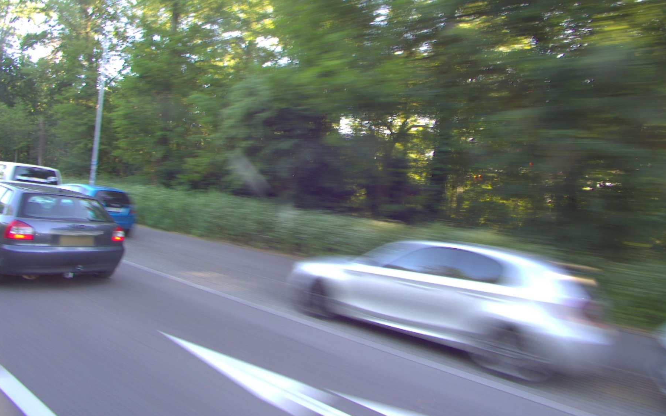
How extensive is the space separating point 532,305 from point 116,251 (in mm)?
5431

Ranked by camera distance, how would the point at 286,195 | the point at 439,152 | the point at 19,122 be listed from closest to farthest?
the point at 286,195 → the point at 439,152 → the point at 19,122

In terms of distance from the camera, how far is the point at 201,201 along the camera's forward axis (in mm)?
14255

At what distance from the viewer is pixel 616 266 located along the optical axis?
759 centimetres

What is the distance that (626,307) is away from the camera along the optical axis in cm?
727

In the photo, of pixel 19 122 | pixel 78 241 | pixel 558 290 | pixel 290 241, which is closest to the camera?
pixel 558 290

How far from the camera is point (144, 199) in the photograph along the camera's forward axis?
15.7 m

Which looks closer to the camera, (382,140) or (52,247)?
(52,247)

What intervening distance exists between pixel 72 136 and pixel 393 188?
2544cm

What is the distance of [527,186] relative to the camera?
24.4 ft

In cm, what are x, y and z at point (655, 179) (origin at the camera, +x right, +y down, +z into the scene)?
(476, -41, 543)

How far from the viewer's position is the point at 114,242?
512cm

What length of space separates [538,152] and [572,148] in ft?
4.25

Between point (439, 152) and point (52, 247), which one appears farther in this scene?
point (439, 152)

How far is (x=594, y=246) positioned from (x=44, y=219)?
33.1 feet

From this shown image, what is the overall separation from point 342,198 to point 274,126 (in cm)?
499

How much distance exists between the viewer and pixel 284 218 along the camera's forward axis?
1185cm

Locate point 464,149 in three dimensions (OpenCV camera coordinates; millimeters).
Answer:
(3549, -1519, 9892)

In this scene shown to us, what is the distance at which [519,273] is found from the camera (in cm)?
419

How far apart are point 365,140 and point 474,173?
323cm

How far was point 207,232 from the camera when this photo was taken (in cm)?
1311

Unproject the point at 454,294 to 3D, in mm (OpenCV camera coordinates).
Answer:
(1484, 1017, 4416)

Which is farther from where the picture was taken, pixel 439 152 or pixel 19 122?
pixel 19 122
